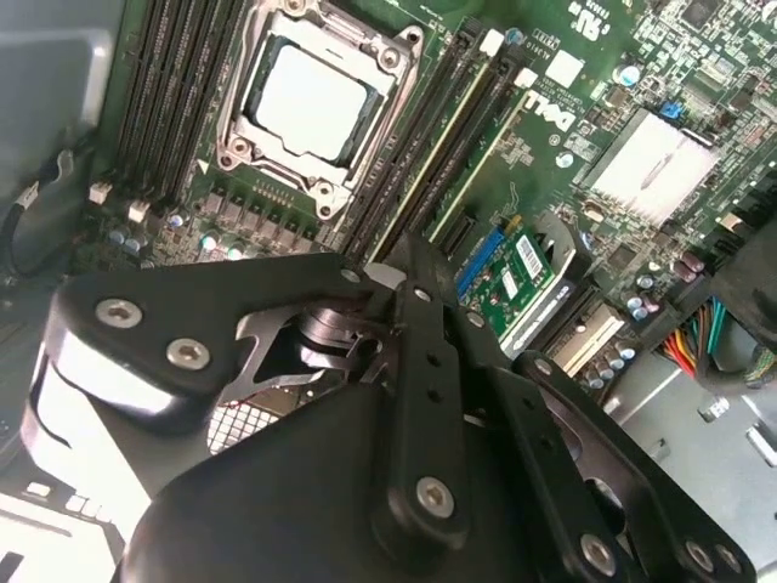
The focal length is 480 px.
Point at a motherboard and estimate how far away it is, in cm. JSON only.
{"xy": [576, 146], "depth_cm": 23.4}
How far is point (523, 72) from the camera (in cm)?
20.1
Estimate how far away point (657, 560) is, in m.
0.084
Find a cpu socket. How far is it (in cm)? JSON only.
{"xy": [319, 84], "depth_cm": 21.8}
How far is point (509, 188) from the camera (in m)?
0.246
